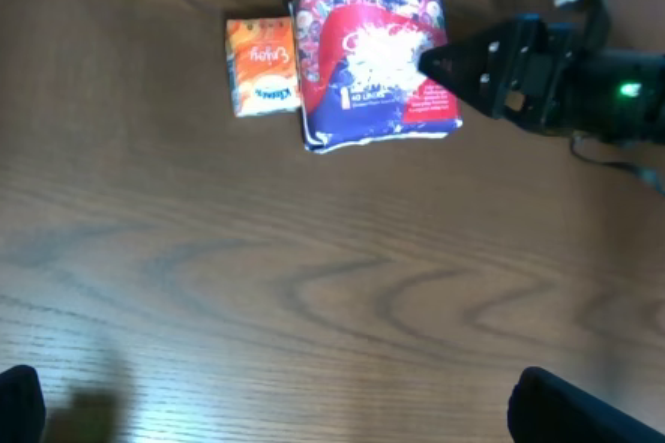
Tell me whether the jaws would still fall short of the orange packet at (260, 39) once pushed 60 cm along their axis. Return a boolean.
False

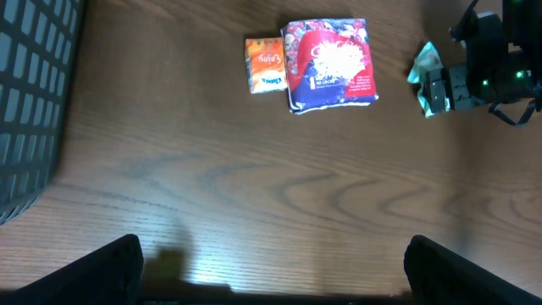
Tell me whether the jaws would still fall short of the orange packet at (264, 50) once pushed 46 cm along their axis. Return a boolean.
False

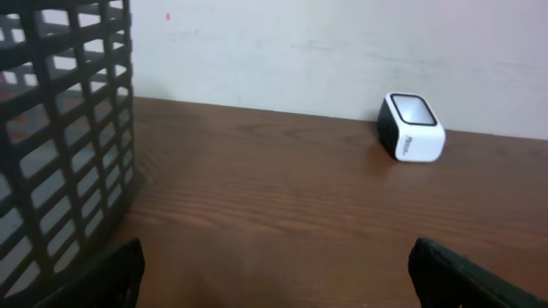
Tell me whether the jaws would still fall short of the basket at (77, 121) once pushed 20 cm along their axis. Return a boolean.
False

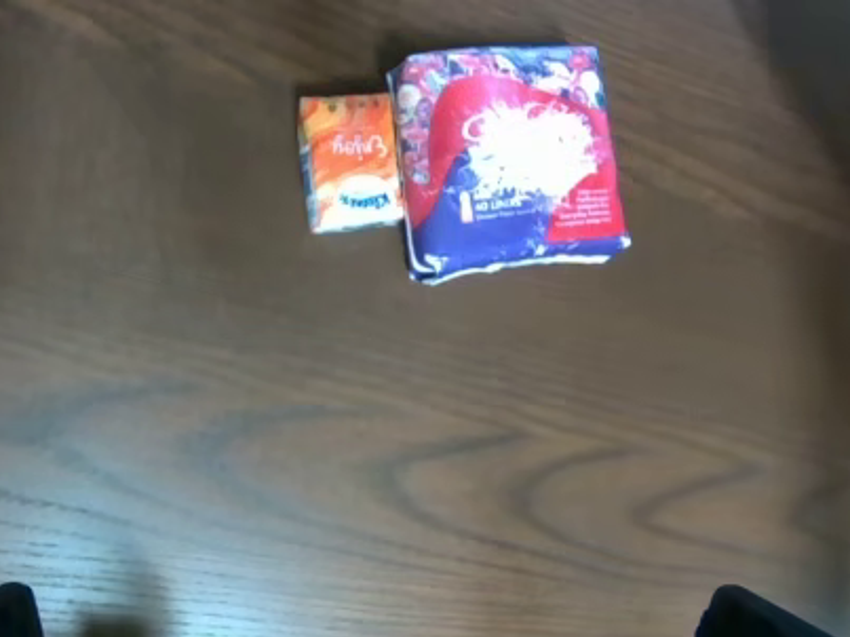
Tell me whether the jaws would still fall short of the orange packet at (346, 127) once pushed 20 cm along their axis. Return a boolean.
True

